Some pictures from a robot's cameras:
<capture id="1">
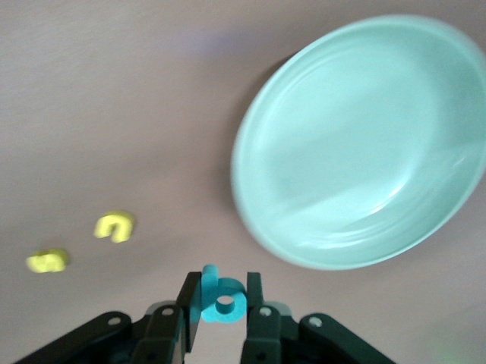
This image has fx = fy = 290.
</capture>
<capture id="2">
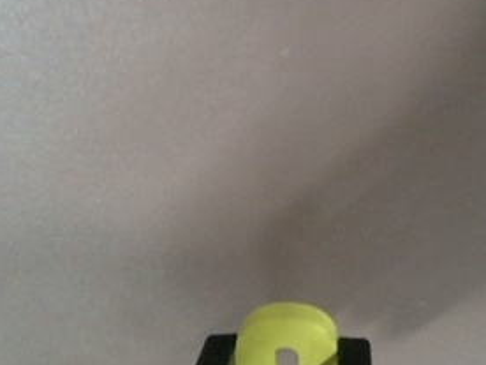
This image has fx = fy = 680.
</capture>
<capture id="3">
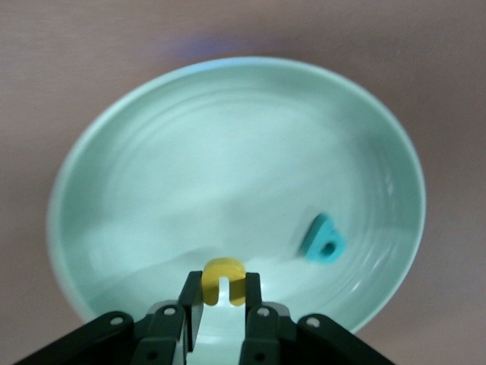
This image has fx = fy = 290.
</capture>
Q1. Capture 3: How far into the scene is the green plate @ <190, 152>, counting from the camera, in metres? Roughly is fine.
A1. 0.16

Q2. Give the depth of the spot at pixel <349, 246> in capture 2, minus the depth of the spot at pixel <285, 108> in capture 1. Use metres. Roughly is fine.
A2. -0.04

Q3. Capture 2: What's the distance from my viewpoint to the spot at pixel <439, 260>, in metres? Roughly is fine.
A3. 0.17

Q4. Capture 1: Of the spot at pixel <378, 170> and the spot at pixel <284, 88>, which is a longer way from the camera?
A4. spot at pixel <378, 170>

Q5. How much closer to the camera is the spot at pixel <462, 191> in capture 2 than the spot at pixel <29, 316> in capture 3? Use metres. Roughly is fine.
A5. 0.03

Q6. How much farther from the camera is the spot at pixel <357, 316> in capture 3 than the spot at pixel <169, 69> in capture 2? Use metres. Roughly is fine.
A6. 0.04

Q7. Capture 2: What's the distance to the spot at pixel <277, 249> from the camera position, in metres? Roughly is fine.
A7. 0.17

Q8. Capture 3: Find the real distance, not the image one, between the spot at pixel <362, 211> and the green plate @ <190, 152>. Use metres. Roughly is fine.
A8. 0.11

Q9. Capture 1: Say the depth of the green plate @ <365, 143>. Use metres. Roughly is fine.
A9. 0.24

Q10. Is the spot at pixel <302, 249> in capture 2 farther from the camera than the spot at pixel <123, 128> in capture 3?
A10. yes

